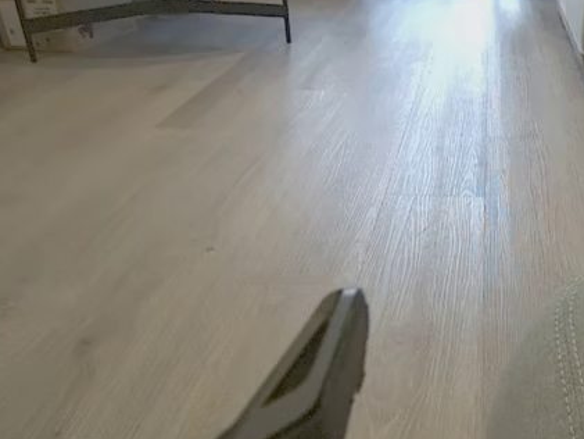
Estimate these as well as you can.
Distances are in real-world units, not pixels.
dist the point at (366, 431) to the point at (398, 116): 0.97 meters
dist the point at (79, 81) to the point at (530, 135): 1.19 meters
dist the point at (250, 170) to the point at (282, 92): 0.47 meters
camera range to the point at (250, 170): 1.37 meters
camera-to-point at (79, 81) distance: 1.97 meters
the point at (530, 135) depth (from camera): 1.39 meters
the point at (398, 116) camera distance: 1.57 meters
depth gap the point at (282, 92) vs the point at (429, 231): 0.69 meters
